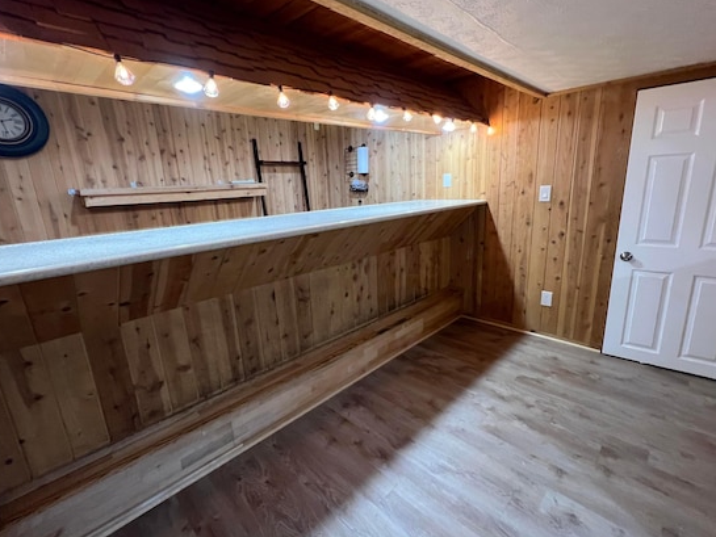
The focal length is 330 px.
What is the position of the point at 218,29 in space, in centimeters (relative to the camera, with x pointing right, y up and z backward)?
(-63, 108, -149)

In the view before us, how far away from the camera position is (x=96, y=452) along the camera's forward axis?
1.49 m

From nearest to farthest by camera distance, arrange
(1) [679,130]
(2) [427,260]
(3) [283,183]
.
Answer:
1. (1) [679,130]
2. (2) [427,260]
3. (3) [283,183]

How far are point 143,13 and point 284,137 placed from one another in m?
3.24

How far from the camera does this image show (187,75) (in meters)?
1.41

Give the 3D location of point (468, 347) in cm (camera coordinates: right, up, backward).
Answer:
(93, -66, -283)

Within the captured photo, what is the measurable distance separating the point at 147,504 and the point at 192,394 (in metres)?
0.48

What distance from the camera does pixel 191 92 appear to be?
5.33 feet

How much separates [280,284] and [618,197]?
2427mm

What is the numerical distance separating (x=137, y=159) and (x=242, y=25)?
7.89 ft

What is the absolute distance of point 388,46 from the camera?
212cm

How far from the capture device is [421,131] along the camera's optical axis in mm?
3145

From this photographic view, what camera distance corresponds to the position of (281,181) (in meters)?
4.50

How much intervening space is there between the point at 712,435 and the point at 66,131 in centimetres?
504

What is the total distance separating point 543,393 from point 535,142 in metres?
1.91

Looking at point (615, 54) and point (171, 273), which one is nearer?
point (171, 273)

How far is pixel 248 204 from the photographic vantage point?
417 cm

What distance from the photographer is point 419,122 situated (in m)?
2.68

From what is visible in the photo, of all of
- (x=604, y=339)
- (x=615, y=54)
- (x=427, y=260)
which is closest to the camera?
(x=615, y=54)

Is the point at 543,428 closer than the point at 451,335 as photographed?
Yes

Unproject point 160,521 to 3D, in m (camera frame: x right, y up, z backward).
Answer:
(-0.84, -1.08, -1.44)

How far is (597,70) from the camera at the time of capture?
6.57 ft

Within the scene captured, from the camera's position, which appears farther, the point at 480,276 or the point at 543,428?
the point at 480,276
